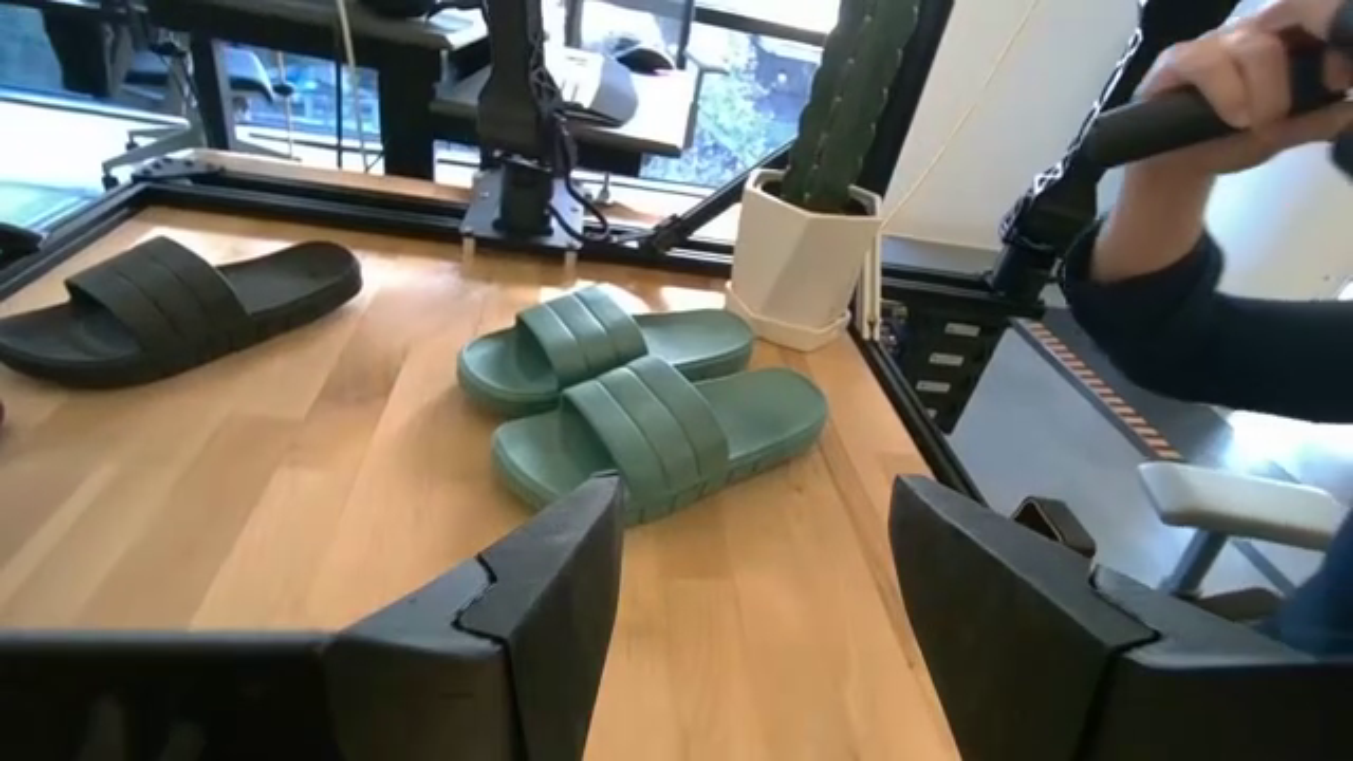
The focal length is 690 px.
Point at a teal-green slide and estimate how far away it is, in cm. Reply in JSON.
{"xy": [688, 436], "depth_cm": 42.9}
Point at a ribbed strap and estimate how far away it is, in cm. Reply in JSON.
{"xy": [165, 294], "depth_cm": 45.2}
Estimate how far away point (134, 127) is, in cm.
262.7
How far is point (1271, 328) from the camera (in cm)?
48.2
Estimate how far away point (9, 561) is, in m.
0.33
